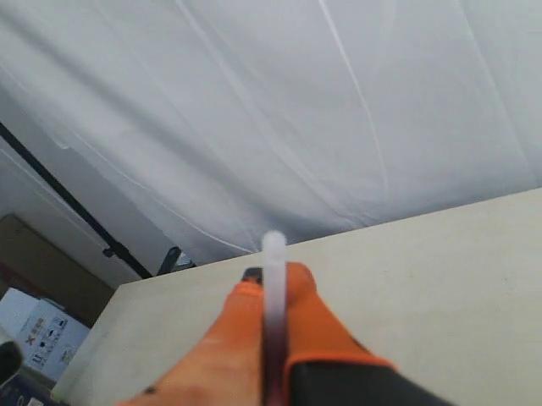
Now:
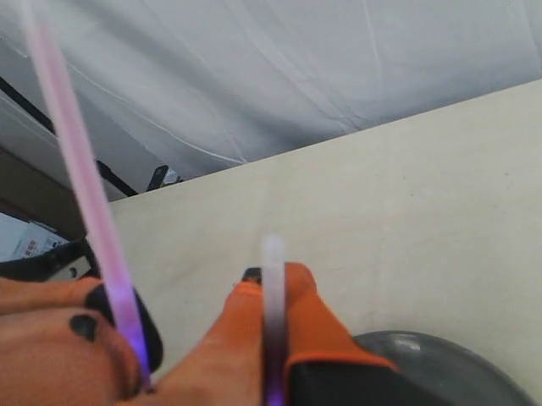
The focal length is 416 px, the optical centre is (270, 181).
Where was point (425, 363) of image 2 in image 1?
out of view
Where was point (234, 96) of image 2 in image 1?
[250, 191]
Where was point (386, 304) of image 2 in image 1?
hidden
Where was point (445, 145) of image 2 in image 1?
[447, 248]
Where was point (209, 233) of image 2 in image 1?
hidden
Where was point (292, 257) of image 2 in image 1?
hidden
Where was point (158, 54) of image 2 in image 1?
[185, 153]
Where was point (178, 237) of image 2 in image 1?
[188, 325]
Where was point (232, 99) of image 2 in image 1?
[248, 193]
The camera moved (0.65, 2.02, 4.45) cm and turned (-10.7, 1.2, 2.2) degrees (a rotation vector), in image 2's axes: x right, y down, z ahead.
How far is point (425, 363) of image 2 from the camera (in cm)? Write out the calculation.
Same point in image 1: out of view, so can't triangulate
Depth ≈ 36.6 cm
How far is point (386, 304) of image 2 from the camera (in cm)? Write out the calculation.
Same point in image 1: hidden, so can't triangulate
Depth ≈ 42.8 cm
